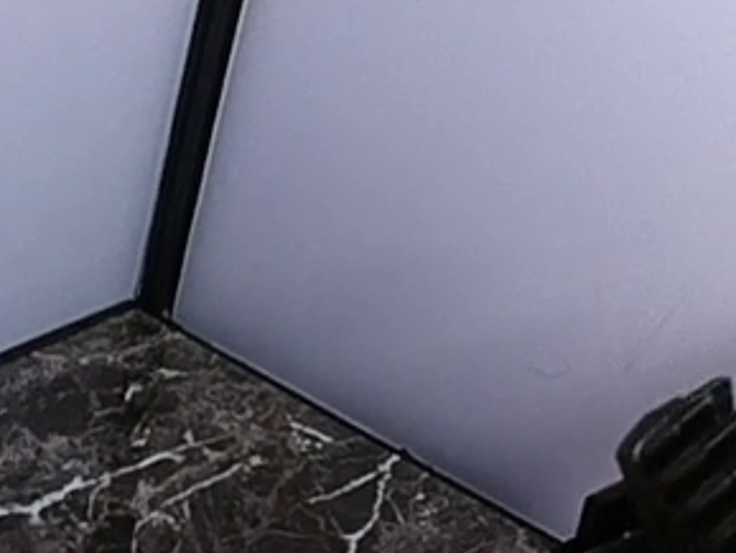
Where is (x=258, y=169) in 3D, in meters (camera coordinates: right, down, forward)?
(-0.104, -0.103, 0.831)

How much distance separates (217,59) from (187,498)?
1.371ft

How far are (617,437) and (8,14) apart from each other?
1.956ft

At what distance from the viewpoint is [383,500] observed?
0.672m

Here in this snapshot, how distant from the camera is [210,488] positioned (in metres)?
0.625

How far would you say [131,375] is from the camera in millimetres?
724

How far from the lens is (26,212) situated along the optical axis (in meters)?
0.696

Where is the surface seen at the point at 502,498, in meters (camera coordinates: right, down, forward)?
(0.127, 0.202, 0.786)

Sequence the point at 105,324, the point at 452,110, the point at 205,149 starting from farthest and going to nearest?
the point at 205,149, the point at 105,324, the point at 452,110

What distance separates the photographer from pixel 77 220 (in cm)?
76.2

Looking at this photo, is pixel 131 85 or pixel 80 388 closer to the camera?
pixel 80 388

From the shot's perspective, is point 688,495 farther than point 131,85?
No

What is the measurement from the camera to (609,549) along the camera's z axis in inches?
6.92

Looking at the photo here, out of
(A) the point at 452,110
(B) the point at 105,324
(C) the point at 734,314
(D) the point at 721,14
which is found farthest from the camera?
(B) the point at 105,324

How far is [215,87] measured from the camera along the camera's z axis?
2.690 ft

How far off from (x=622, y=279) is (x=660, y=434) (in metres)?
0.608

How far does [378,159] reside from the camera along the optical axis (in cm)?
76.9

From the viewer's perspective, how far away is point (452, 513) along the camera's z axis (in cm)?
68.2

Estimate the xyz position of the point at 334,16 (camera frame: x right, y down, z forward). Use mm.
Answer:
(-26, -231, 758)

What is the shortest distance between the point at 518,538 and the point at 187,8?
1.806ft

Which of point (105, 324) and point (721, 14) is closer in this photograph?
point (721, 14)

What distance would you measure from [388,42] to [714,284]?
33.6 centimetres

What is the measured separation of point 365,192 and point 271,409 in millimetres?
209
